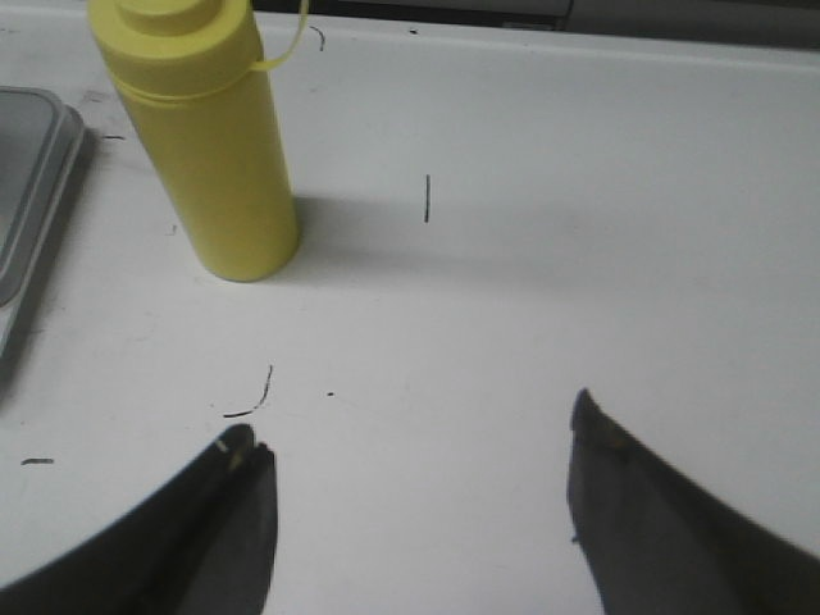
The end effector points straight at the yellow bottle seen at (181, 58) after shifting three inches left and three inches up.
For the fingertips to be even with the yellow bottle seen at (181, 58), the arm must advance six inches.
